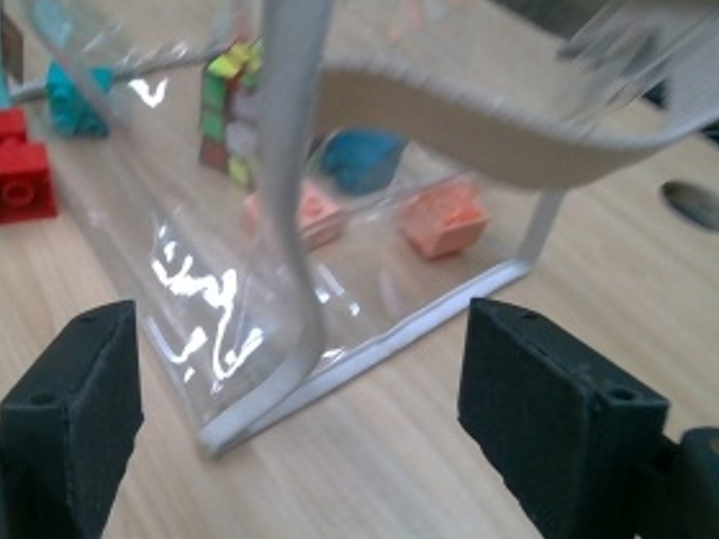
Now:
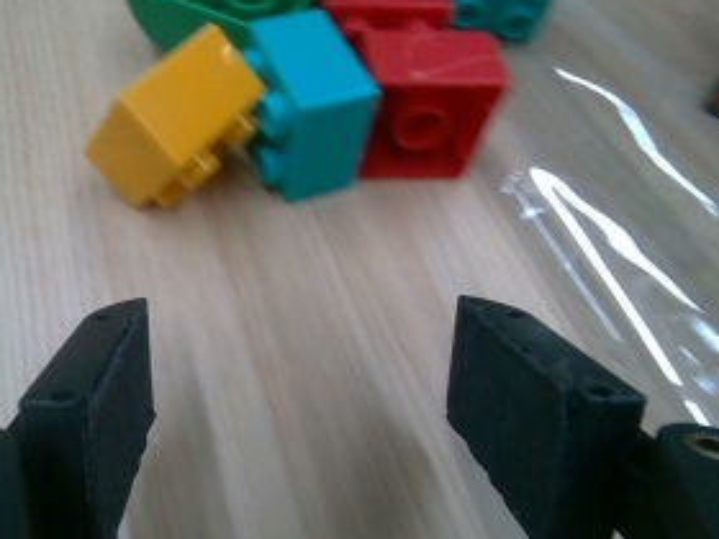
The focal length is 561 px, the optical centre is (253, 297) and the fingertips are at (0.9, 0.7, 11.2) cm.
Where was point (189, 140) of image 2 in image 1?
out of view
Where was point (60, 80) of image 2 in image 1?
out of view
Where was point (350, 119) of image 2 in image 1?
out of view
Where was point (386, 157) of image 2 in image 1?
[6, 211]
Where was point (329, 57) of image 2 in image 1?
out of view
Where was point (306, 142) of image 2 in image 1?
out of view
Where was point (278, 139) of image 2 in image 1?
out of view
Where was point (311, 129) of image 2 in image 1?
out of view
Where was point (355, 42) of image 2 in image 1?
out of view
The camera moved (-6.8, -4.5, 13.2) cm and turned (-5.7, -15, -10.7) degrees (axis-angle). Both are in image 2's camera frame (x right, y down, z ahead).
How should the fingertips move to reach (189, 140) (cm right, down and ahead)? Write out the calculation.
Same point in image 1: out of view, so can't triangulate
Estimated depth ≈ 11.8 cm
Right of the camera = (x - centre x) · depth / focal length = (189 - 253) · 11.8 / 561 = -1.3 cm
Down from the camera = (y - centre y) · depth / focal length = (140 - 297) · 11.8 / 561 = -3.3 cm
From the fingertips = (right, down, depth) - fingertips = (-1.3, -3.3, 11.8) - (0.9, 0.7, 11.2) = (-2.2, -4.0, 0.6) cm
Between the fingers? no
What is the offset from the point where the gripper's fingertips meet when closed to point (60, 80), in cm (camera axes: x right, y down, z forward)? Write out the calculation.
Same point in image 1: out of view, so can't triangulate
Estimated depth ≈ 16.6 cm
Right of the camera = (x - centre x) · depth / focal length = (60 - 253) · 16.6 / 561 = -5.7 cm
Down from the camera = (y - centre y) · depth / focal length = (80 - 297) · 16.6 / 561 = -6.4 cm
From the fingertips = (right, down, depth) - fingertips = (-5.7, -6.4, 16.6) - (0.9, 0.7, 11.2) = (-6.6, -7.1, 5.4) cm
Between the fingers? no
